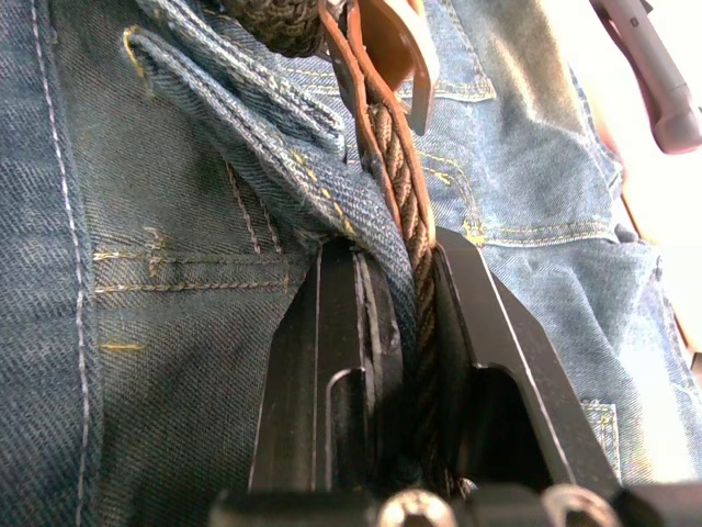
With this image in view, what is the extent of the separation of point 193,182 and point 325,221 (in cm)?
5.2

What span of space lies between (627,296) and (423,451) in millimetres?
202

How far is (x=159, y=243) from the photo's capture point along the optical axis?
10.0 cm

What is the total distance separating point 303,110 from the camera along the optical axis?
0.270ft

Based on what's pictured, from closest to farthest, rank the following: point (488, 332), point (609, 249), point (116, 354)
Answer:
point (488, 332) → point (116, 354) → point (609, 249)

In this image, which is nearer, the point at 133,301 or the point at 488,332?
the point at 488,332

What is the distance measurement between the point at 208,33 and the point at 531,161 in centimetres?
19.9

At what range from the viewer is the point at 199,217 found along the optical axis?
108mm

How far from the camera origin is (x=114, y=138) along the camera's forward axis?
106 mm

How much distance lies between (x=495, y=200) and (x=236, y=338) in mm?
157

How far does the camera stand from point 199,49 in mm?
77

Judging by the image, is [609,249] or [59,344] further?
[609,249]

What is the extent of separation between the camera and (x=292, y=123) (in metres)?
0.082

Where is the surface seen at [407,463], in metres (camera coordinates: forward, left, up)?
(0.066, -0.008, -0.031)

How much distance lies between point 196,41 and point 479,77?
0.206m

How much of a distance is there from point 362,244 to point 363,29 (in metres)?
0.045

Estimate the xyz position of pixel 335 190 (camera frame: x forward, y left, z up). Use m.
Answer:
(0.074, 0.003, 0.012)

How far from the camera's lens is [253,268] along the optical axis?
11.1cm

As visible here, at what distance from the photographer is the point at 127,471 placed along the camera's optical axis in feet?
0.259

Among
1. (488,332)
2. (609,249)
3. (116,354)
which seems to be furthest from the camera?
(609,249)

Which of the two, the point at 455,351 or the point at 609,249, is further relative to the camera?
the point at 609,249

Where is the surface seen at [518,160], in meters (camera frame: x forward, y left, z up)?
(0.234, -0.090, 0.054)

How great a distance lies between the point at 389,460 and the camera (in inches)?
2.55
